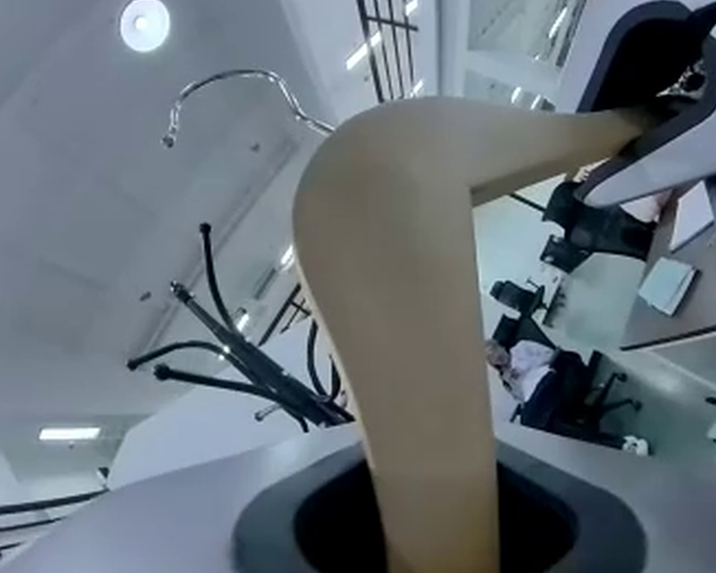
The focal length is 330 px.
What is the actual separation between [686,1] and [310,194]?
0.14 metres

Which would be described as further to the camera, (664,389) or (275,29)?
(275,29)

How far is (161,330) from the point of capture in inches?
222.83

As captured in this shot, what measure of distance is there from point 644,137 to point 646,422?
101.38 inches

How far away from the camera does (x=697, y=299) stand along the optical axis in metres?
0.61

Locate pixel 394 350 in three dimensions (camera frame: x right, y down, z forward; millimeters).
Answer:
(9, 16, 80)

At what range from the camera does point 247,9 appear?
12.153 ft

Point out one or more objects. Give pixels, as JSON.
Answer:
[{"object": "hanger", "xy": [405, 334]}]

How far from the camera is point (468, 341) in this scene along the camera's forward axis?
8.0 centimetres

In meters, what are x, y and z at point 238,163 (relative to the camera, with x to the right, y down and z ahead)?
(-2.081, -2.039, 5.411)

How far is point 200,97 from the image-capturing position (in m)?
4.21

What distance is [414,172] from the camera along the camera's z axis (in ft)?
0.30

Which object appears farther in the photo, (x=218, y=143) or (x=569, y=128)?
(x=218, y=143)

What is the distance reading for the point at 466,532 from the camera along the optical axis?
77mm

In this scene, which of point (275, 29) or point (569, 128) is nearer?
point (569, 128)

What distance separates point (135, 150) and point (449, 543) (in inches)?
204.89

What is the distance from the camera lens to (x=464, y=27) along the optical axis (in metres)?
2.65

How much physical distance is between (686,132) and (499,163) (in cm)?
7.7
